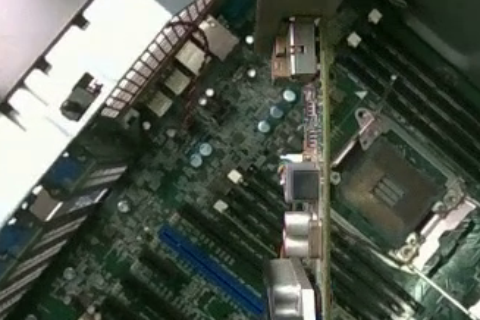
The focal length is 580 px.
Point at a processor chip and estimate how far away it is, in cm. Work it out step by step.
Pixel: (385, 188)
Edge pixels: (356, 167), (423, 219)
Apparent span = √((423 - 356)² + (219 - 167)²) = 85 px
Physical span ≈ 5.7 cm
Distance from the camera = focal length × physical span / apparent span = 580 × 5.7 / 85 = 38.9 cm
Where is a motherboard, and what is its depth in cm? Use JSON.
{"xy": [460, 245], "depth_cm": 39.0}
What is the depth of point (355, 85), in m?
0.384
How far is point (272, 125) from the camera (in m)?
0.383
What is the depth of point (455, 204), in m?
0.384
